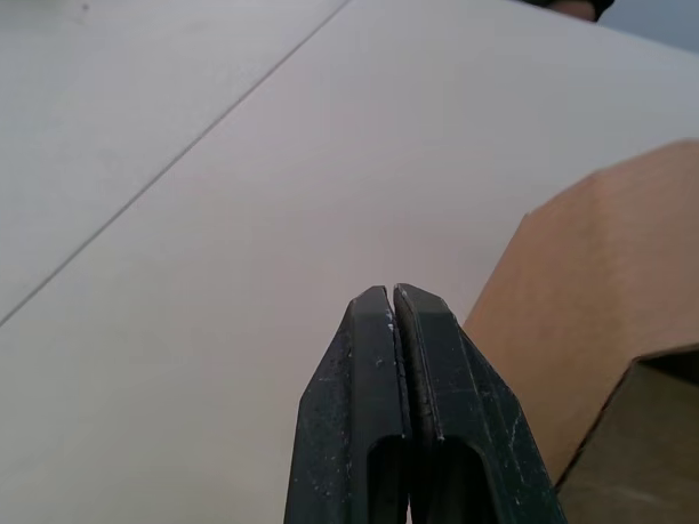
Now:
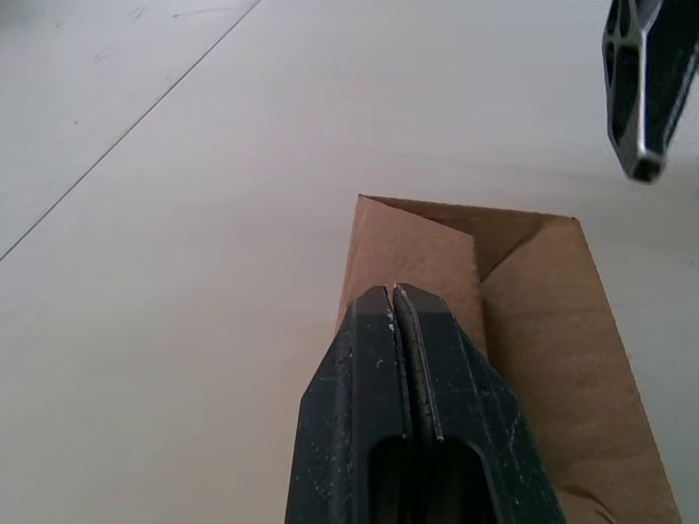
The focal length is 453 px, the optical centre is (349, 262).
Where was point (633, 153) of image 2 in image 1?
moved
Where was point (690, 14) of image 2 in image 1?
out of view
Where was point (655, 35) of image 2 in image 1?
moved
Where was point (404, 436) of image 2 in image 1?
on the gripper
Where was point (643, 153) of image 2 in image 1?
moved
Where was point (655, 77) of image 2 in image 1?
moved
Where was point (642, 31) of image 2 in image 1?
out of view
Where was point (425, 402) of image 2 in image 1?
on the gripper
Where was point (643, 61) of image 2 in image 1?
out of view
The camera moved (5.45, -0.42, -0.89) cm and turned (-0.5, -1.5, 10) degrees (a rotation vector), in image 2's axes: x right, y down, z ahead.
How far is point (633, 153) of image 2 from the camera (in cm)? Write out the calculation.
Match in image 1: it moved, so can't triangulate
Depth ≈ 7.6 cm
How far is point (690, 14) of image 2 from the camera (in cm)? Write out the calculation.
Match in image 1: out of view, so can't triangulate
Depth ≈ 8.3 cm
